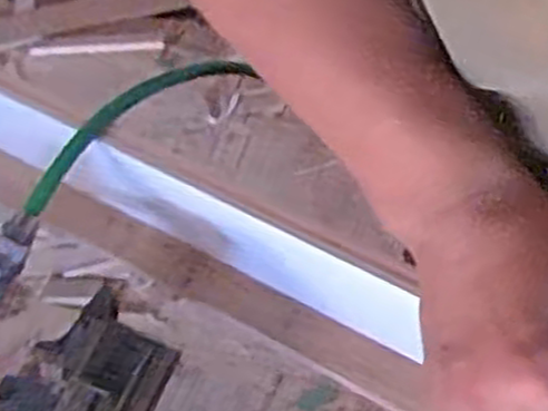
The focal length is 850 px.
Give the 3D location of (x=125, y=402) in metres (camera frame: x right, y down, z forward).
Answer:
(-0.066, 0.094, 0.417)

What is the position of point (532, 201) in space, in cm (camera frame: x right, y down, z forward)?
(10.1, -0.2, 31.9)

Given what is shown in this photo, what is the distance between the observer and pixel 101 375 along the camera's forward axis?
420 millimetres

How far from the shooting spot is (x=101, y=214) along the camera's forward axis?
0.559 m

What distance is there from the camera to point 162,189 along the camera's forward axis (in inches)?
19.39

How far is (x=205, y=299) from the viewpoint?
0.504 metres

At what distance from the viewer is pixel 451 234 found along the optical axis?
12.80 inches

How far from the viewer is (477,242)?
12.38 inches

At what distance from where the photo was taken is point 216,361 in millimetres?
486

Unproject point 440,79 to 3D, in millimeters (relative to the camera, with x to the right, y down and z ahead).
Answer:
(68, -50, 338)

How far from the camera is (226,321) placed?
0.496 metres

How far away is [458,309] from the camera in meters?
0.316
